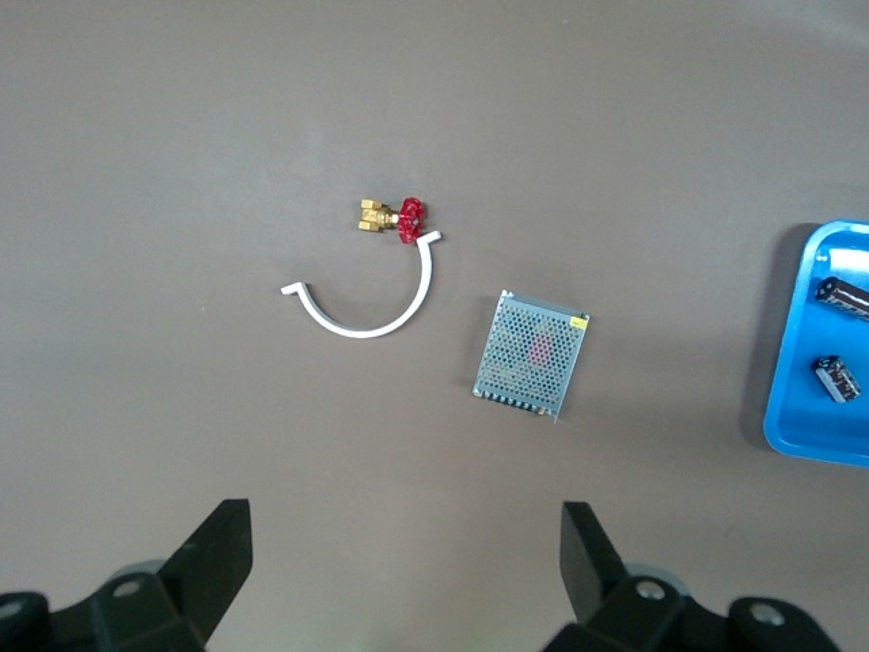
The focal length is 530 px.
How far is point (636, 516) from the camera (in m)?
0.644
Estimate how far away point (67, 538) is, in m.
0.716
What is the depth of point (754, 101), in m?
0.570
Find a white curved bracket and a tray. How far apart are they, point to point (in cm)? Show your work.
White curved bracket: at (296, 288), depth ~ 63.2 cm
Tray: at (812, 427), depth ~ 60.8 cm
Offset in the image plane ~ 62.8 cm
Depth offset = 63.2 - 60.8 = 2.4 cm
Distance = sqrt(offset in the image plane**2 + depth offset**2) = sqrt(62.8**2 + 2.4**2) = 62.8 cm
